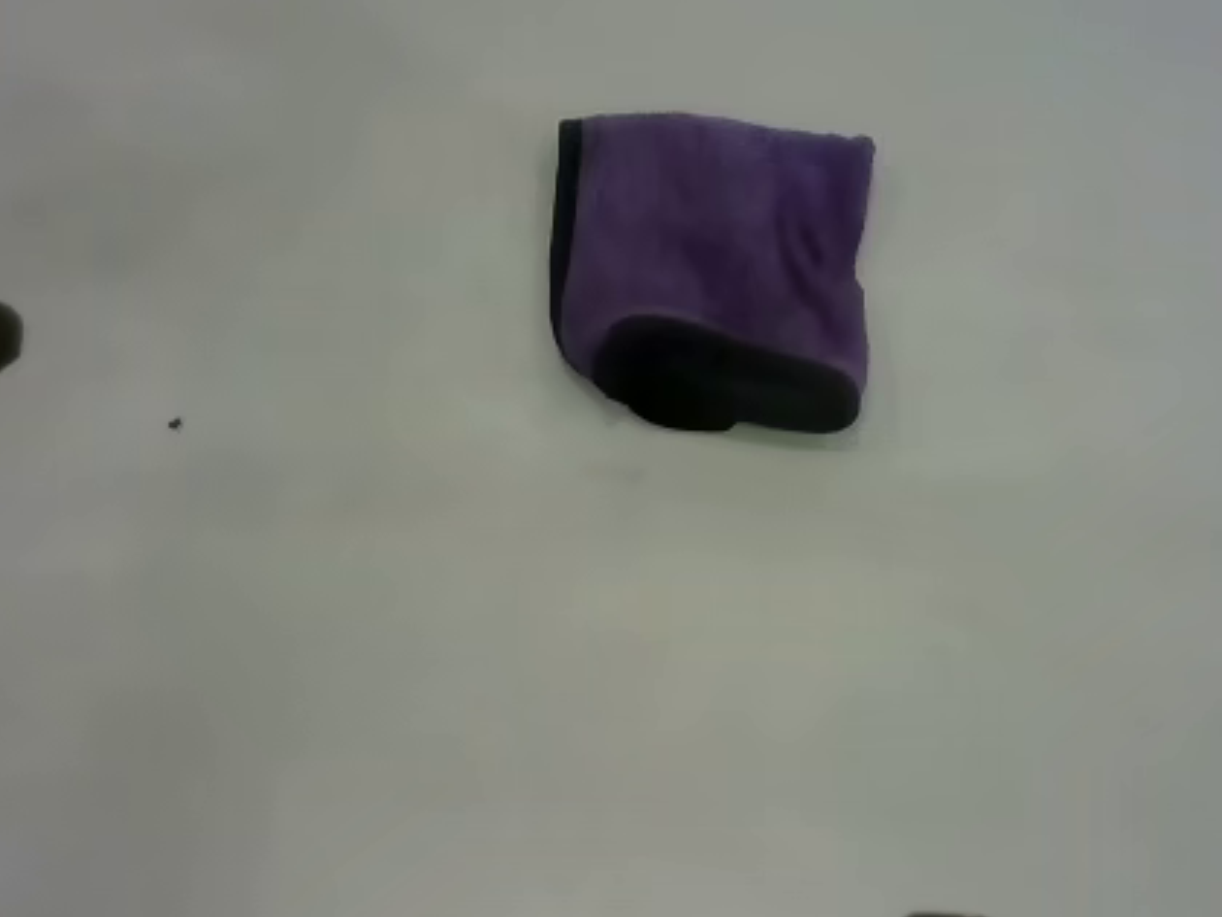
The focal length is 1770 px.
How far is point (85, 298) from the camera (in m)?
0.606
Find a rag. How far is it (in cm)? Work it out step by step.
Location: (717, 272)
Endpoints: (550, 269), (855, 277)
Apparent size = √((855 − 550)² + (277 − 269)²) = 305 px
Actual size ≈ 10.0 cm
Depth = focal length × actual size ÷ apparent size = 1770 × 10.0 ÷ 305 = 58.0 cm
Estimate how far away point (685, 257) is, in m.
0.590
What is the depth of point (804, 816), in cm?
49.9
